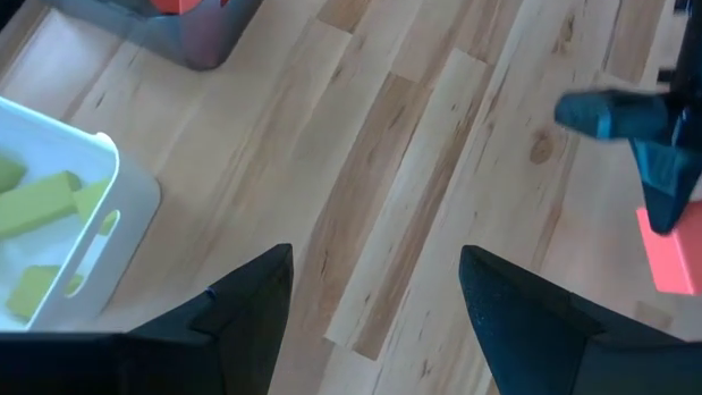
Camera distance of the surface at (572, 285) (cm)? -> 29.9
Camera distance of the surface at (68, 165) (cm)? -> 29.1
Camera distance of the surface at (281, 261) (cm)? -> 9.2
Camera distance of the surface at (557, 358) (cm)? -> 6.7
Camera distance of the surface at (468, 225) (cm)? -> 30.4
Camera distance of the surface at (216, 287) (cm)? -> 7.7
